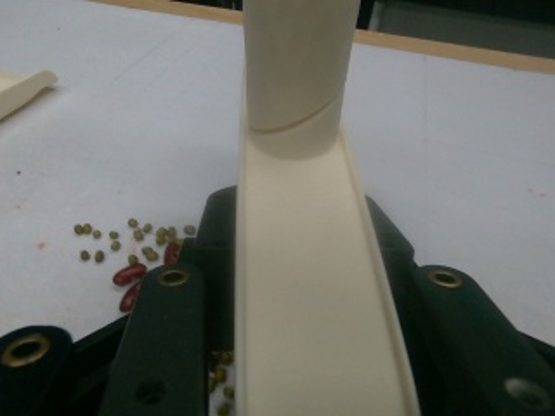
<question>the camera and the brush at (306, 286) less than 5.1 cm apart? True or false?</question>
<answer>False</answer>
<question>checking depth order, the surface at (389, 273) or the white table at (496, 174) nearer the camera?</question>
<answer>The surface at (389, 273)</answer>
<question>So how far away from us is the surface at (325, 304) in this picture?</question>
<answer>About 7.2 cm</answer>
